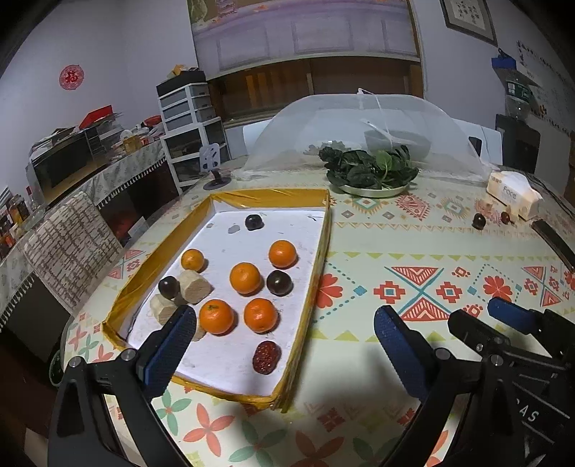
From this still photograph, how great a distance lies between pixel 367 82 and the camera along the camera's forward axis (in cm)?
115.6

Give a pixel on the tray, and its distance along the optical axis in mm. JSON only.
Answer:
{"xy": [325, 230], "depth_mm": 278}

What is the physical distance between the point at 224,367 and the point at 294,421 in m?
0.08

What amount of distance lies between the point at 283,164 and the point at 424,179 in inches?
14.13

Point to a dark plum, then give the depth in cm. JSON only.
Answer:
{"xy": [279, 282], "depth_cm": 23.5}

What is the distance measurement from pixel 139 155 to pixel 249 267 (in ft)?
4.81

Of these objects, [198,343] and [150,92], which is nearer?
[198,343]

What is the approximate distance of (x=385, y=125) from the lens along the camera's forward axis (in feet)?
1.70

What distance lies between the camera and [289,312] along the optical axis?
22.4cm

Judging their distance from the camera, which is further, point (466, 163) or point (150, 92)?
point (150, 92)

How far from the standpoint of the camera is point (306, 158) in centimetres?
53.3

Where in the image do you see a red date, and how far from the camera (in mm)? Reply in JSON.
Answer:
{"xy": [266, 356], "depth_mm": 171}

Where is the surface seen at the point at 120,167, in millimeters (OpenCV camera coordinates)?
(-1027, -471, 1033)

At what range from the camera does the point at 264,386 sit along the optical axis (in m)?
0.16

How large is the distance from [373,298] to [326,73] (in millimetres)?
1582

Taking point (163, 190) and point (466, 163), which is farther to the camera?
point (163, 190)

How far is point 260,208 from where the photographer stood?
39.9 cm

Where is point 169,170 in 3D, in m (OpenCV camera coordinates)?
(-0.889, -0.561, 1.460)

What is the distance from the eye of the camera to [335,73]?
3.828 ft

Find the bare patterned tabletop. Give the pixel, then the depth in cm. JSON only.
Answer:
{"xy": [413, 259], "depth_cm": 25.7}

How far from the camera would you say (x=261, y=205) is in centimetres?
39.6
